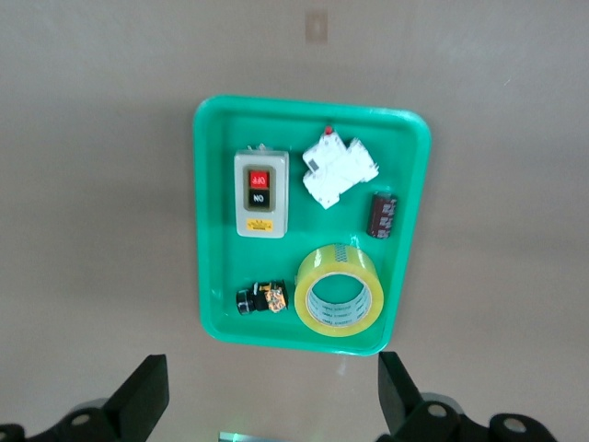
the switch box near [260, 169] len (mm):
98
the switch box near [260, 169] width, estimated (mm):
58
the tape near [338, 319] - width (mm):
105
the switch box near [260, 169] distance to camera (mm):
386
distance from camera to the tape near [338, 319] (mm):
469
